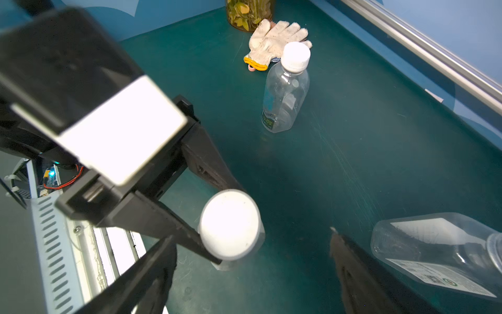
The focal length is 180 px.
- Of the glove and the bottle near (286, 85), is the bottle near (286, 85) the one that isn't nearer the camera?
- no
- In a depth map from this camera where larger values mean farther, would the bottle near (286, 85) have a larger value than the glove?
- no
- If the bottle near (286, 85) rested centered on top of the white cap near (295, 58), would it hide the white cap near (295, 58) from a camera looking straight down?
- yes
